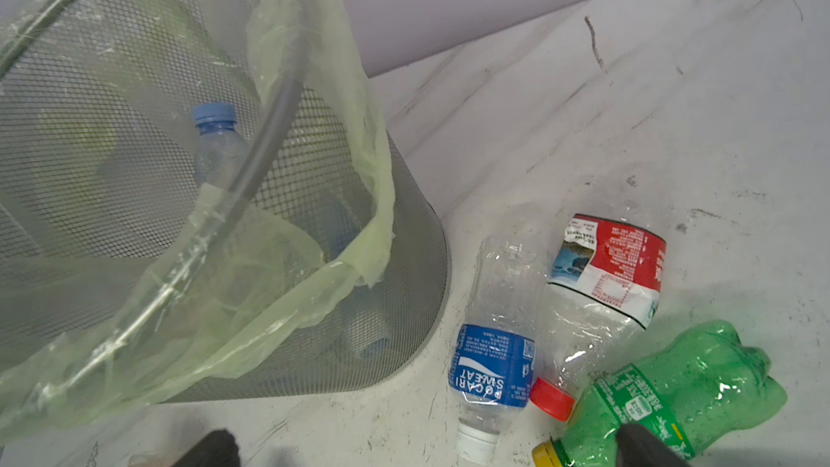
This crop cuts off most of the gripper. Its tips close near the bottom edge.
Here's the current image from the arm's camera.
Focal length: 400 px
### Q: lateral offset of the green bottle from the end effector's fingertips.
Best guess: 16.0 cm to the right.

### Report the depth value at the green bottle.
About 25.0 cm.

